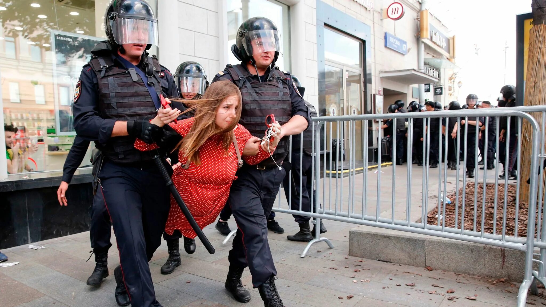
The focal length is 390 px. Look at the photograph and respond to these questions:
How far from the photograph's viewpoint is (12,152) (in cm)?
468

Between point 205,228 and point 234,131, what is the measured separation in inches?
104

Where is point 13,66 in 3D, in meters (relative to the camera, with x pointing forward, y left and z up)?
(4.85, 3.20, 1.07)

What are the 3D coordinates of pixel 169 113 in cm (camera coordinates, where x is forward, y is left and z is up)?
(219, 57, 22)

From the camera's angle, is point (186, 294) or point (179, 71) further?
point (179, 71)

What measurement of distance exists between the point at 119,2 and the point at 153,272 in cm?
220

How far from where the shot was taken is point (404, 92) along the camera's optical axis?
16141 millimetres

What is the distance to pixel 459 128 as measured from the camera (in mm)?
3119

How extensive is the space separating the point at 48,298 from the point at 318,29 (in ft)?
26.1

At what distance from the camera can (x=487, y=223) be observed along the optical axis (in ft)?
12.7

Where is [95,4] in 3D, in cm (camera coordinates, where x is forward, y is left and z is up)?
(561, 253, 213)

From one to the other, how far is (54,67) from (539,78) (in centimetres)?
600

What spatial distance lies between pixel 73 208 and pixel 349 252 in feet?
10.6

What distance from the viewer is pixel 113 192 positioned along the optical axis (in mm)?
2352

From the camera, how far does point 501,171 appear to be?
376 inches

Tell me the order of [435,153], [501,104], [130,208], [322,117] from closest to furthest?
[130,208] < [322,117] < [501,104] < [435,153]

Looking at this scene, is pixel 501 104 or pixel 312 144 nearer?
pixel 312 144

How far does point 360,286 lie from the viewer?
3.03 m

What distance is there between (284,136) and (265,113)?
21cm

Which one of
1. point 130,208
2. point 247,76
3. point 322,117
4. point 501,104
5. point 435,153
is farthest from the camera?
point 435,153

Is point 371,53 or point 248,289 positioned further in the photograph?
point 371,53

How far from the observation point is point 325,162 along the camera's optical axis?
426cm

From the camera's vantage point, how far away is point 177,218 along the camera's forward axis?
9.04 ft
